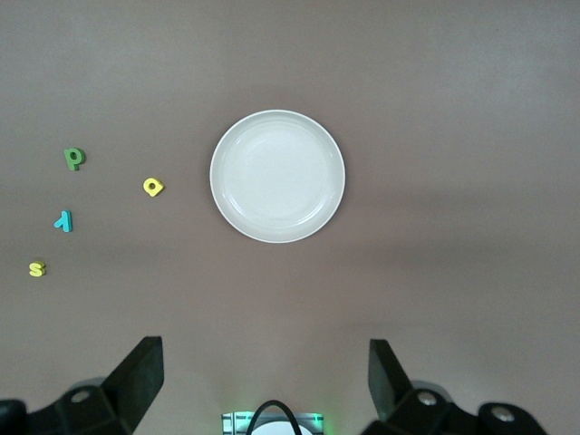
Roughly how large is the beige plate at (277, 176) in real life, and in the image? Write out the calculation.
Physical size ≈ 19.9 cm
Opposite edges: (229, 128), (325, 224)
Size in pixels = √((325 - 229)² + (224 - 128)²) = 136 px
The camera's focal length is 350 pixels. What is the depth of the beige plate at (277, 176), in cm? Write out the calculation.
Distance from the camera = focal length × physical size / size in pixels = 350 × 19.9 / 136 = 51.2 cm
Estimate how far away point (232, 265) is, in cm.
58.2
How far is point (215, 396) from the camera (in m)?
0.660
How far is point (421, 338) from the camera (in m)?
0.624
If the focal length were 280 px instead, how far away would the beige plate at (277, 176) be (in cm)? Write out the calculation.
Distance from the camera = focal length × physical size / size in pixels = 280 × 19.9 / 136 = 41.0 cm
